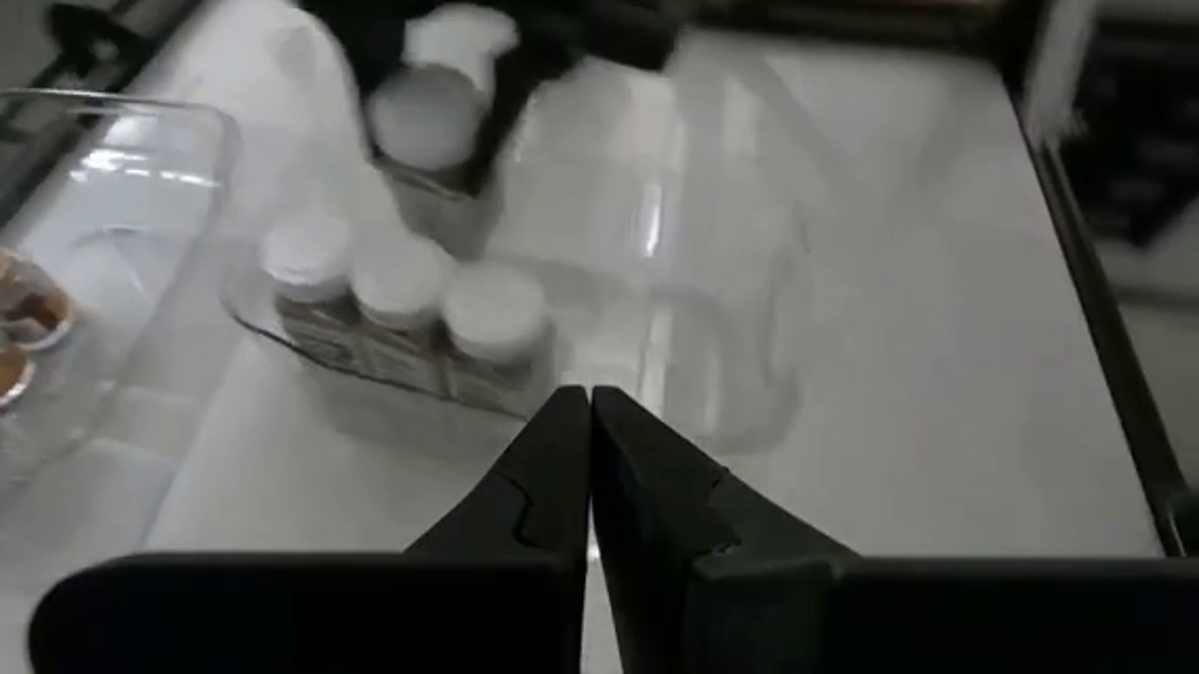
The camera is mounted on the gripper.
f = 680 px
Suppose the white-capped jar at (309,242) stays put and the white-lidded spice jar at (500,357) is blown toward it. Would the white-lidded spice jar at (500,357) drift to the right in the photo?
no

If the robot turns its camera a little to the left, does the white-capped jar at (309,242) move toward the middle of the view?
yes

